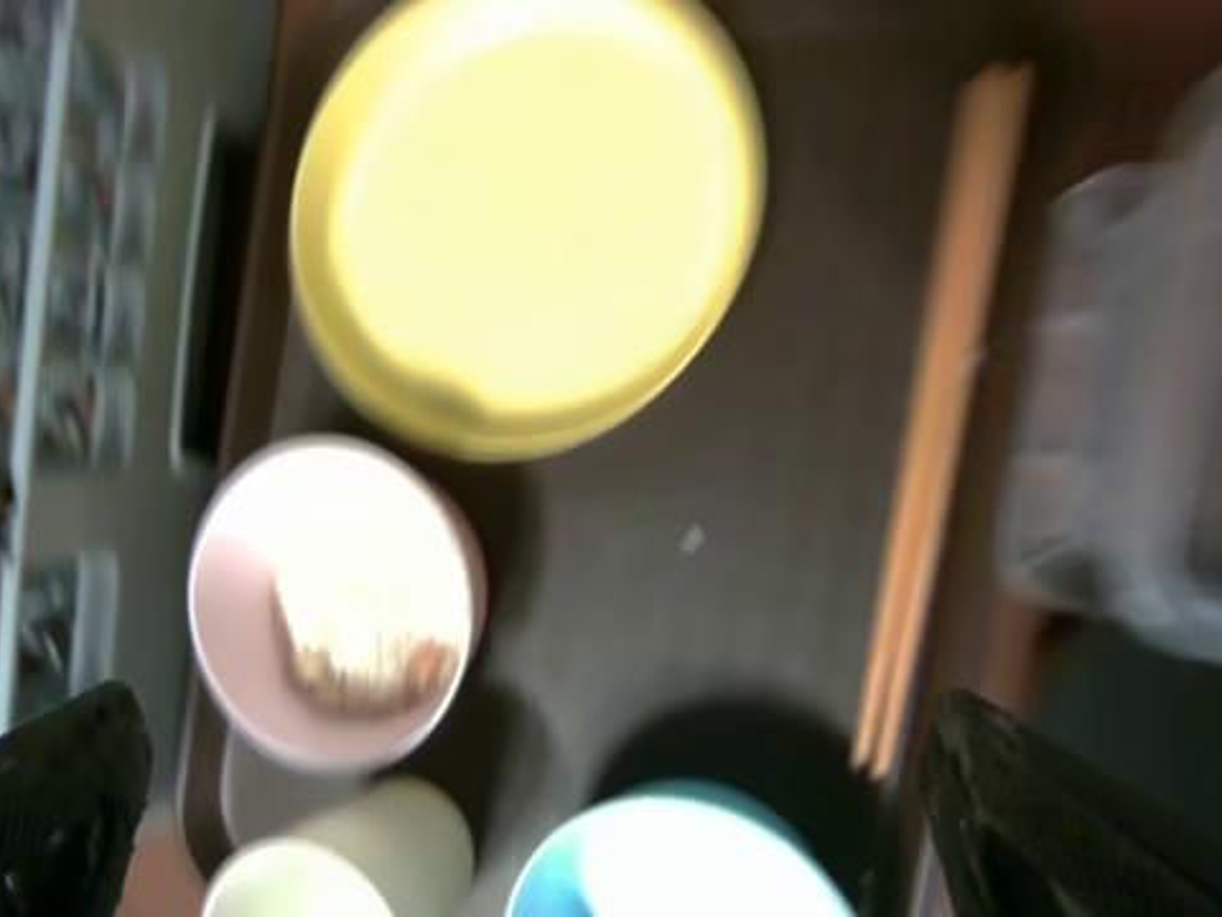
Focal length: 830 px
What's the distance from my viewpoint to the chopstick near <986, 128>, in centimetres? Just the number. 27.6
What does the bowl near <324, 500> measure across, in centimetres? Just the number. 11.6
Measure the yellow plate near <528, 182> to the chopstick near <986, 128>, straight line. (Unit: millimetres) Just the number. 162
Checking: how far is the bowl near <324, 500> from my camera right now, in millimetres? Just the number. 333
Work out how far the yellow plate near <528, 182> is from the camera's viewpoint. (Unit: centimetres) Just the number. 32.8
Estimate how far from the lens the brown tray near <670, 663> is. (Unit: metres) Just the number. 0.310
